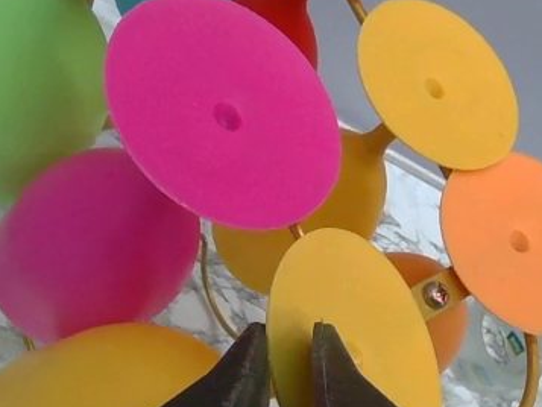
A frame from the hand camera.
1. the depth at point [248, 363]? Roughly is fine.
11cm
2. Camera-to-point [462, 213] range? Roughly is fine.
21cm
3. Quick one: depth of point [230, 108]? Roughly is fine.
18cm
